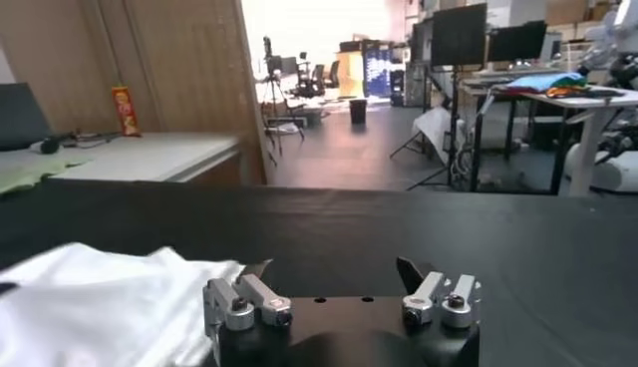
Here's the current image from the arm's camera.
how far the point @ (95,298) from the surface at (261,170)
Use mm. 940 millimeters
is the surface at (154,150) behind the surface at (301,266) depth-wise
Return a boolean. True
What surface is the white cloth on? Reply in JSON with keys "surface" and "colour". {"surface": "table", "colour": "black"}
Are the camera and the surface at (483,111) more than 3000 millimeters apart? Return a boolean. False
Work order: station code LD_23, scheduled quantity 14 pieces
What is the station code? LD_23
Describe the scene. A gripper reaches over a black-covered table with a crumpled white cloth on the left. Behind it is a cluttered office or lab with desks, monitors, chairs and a tripod. A wooden panel stands on the left, near a white desk with a red and yellow package on it.
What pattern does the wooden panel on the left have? Vertical wood grain
